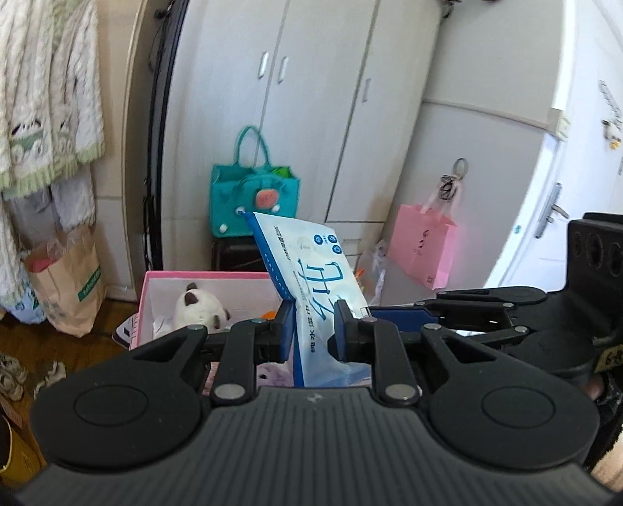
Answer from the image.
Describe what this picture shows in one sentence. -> A black two-jawed gripper holds a white and blue packet above a pink-edged box with a panda plush in it, in a room with a pale wardrobe, hanging clothes and several bags.
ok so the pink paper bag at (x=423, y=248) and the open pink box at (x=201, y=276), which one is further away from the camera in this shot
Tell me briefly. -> My answer is the pink paper bag.
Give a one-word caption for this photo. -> Gripping
